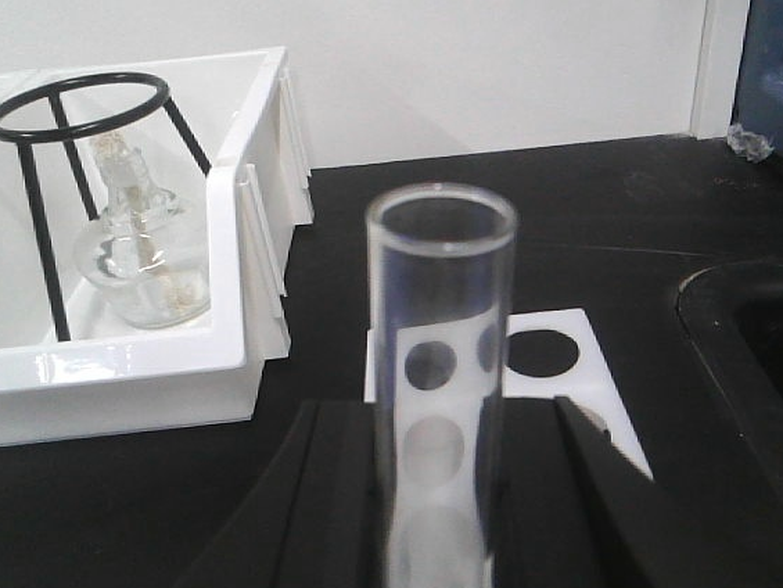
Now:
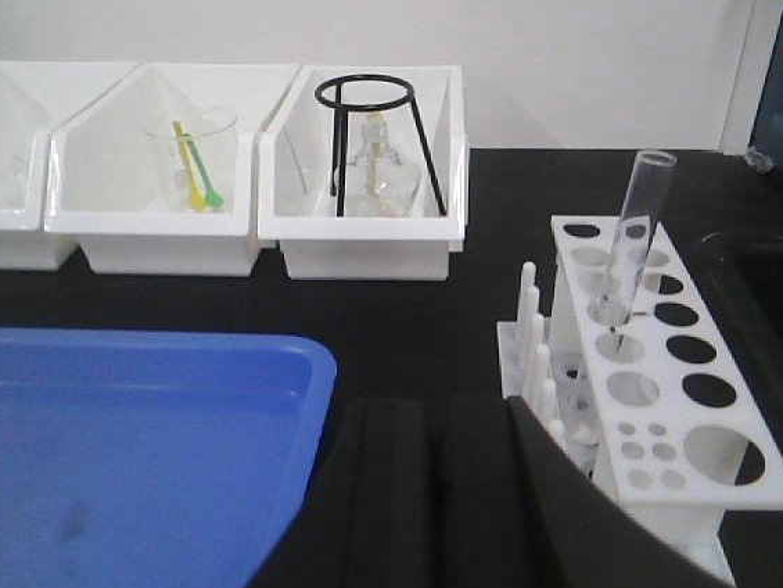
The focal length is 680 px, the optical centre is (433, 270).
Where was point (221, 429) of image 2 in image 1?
out of view
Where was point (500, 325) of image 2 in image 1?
hidden
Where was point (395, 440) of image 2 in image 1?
on the gripper
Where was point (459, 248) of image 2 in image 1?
[281, 353]
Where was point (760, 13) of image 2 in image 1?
out of view
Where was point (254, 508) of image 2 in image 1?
out of view
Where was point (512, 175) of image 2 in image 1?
hidden
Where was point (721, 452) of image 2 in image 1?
out of view
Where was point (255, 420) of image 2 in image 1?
out of view
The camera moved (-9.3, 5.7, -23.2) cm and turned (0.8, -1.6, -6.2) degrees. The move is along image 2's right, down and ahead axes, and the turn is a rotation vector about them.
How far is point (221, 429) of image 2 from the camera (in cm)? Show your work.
Match in image 1: out of view, so can't triangulate
Depth: about 42.0 cm
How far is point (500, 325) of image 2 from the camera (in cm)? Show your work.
Match in image 1: hidden, so can't triangulate
Depth: about 49.8 cm
